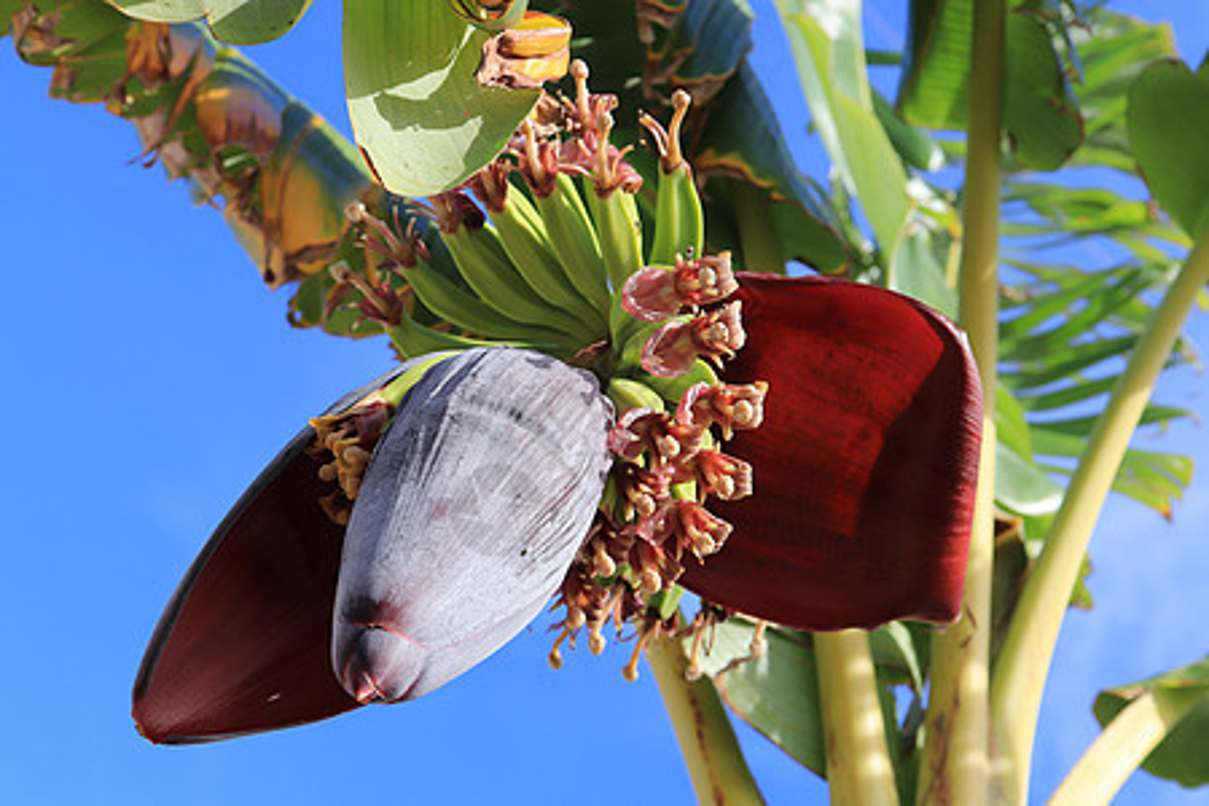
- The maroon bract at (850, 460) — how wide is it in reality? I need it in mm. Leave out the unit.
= 152
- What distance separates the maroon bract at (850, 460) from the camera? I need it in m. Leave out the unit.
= 0.808
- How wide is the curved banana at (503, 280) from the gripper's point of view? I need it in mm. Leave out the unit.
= 20
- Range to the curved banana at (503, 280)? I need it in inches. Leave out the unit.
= 32.7
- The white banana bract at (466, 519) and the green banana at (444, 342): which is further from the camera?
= green banana
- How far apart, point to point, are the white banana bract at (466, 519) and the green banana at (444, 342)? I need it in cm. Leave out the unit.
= 18.5
